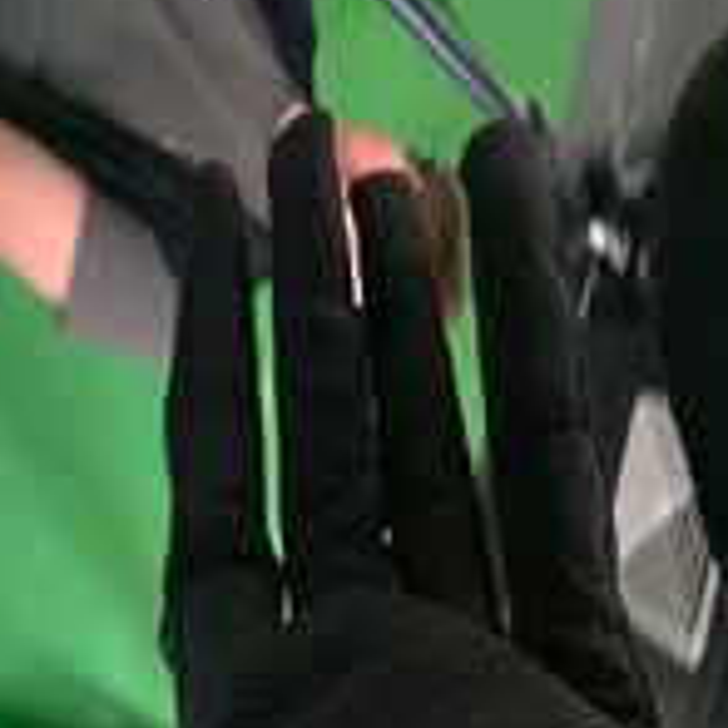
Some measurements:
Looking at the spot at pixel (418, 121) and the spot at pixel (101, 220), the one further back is the spot at pixel (418, 121).
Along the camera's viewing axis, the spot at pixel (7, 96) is 2.3 ft out.
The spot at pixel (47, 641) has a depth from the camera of 4.2 ft.
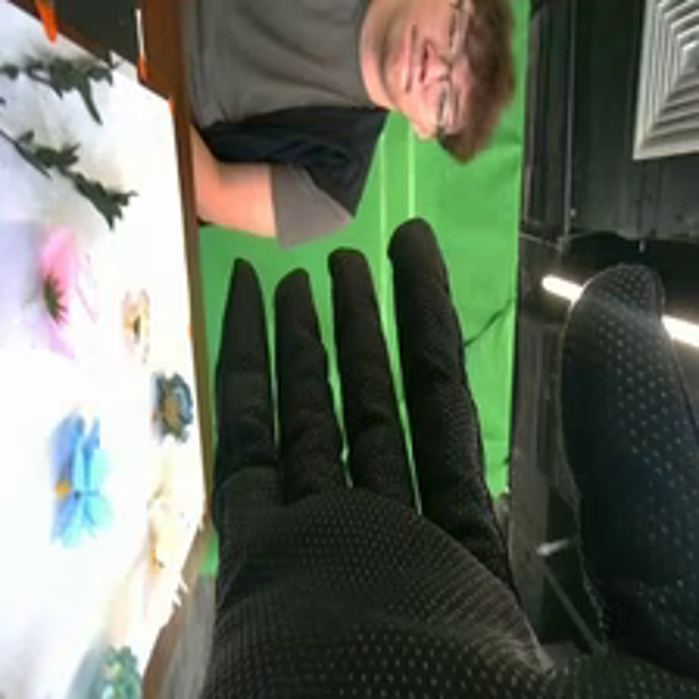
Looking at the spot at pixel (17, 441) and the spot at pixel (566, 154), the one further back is the spot at pixel (566, 154).
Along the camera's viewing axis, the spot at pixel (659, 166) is 6.1 ft out.
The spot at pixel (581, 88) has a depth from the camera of 7.6 ft.
